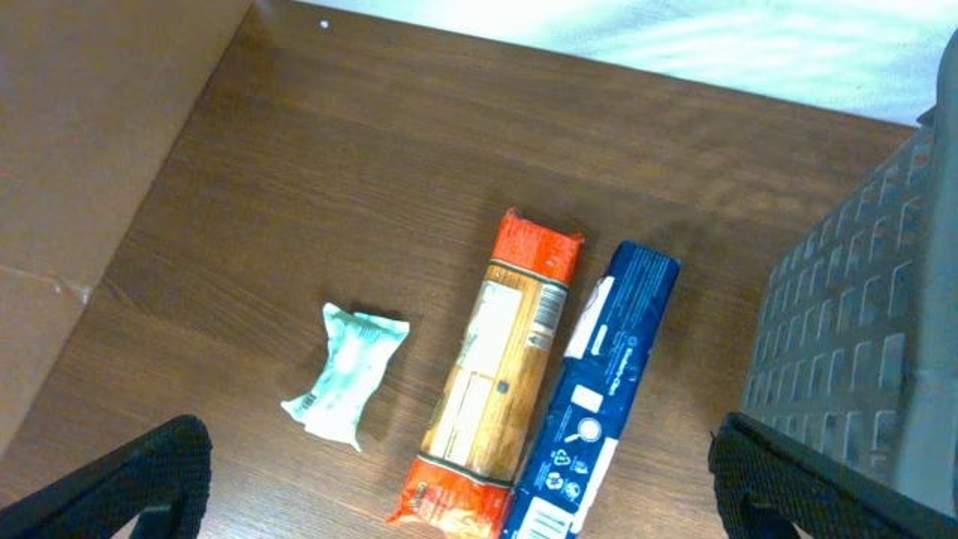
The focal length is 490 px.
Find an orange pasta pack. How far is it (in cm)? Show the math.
Position in the image: (467, 461)
Endpoints: (454, 366), (535, 397)
Size in pixels = sqrt((535 - 454)^2 + (397 - 366)^2) = 87 px
Real size ≈ 7.6 cm
Depth = focal length * real size / size in pixels = 490 * 7.6 / 87 = 42.8 cm
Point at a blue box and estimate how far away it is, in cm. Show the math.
Position in the image: (614, 336)
Endpoints: (557, 386), (629, 412)
Size in pixels = sqrt((629 - 557)^2 + (412 - 386)^2) = 77 px
Real size ≈ 5.8 cm
Depth = focal length * real size / size in pixels = 490 * 5.8 / 77 = 36.9 cm
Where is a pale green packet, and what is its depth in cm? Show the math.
Position in the image: (367, 336)
Endpoints: (318, 434), (366, 315)
Size in pixels = sqrt((366 - 318)^2 + (434 - 315)^2) = 128 px
Real size ≈ 11.3 cm
Depth = focal length * real size / size in pixels = 490 * 11.3 / 128 = 43.3 cm
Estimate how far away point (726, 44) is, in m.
0.47
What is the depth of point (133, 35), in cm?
48.9
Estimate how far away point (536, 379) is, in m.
0.43
